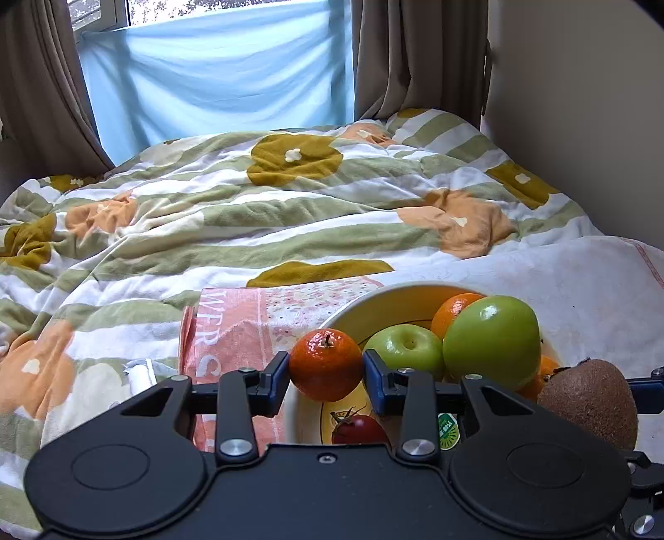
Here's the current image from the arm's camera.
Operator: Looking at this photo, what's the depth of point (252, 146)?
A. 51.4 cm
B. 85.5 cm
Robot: B
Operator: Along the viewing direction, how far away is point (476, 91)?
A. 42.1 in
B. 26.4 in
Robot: A
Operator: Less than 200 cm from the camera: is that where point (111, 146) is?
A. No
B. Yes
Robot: B
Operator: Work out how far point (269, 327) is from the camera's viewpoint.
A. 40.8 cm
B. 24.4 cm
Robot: B
